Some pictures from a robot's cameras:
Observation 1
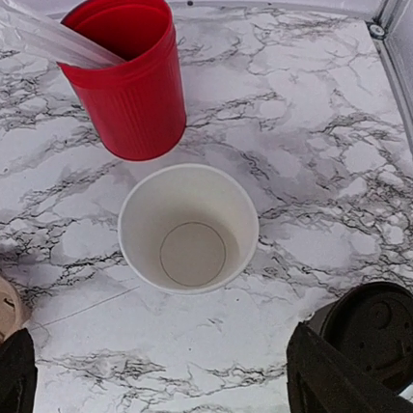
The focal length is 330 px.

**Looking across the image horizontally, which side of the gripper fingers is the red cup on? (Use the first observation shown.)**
left

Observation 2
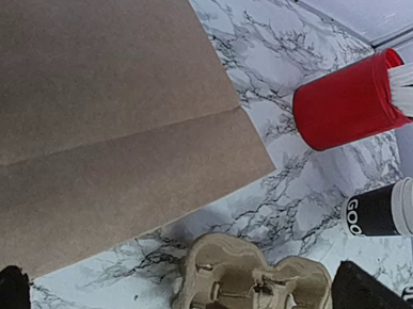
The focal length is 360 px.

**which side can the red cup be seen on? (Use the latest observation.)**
right

